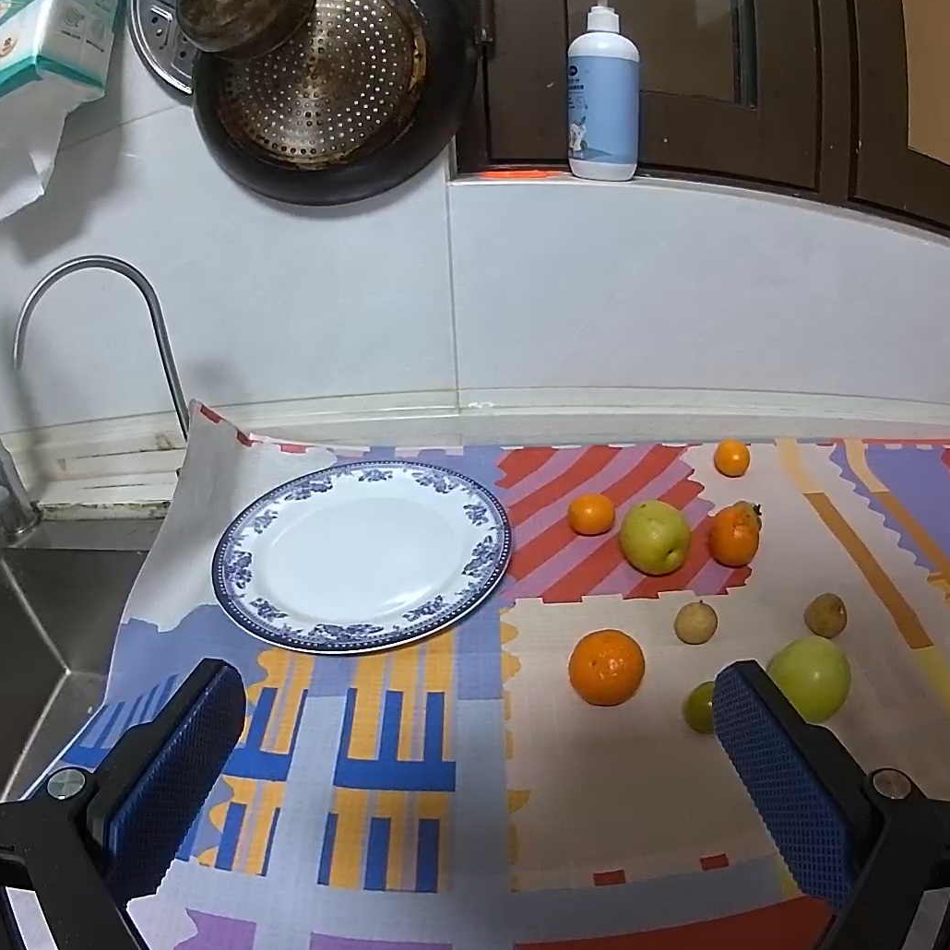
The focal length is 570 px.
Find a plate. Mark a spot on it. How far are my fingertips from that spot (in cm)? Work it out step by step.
Where the fingertips would meet: at (477, 651), depth ≈ 13.1 cm
Plate: at (265, 604), depth ≈ 35.3 cm
Forward = object depth − fingertip depth = 35.3 − 13.1 = 22.2 cm
Right of the fingertips ≈ -14.1 cm
Down from the fingertips ≈ 3.2 cm
Distance = √(forward² + right² + down²) = √(22.2² + (-14.1)² + 3.2²) = 26.5 cm
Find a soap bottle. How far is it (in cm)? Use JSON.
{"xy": [602, 89], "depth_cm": 35.6}
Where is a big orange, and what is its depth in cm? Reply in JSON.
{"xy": [607, 667], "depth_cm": 27.8}
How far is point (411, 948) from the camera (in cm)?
18.3
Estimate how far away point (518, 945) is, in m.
0.184
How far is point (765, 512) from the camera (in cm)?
43.5
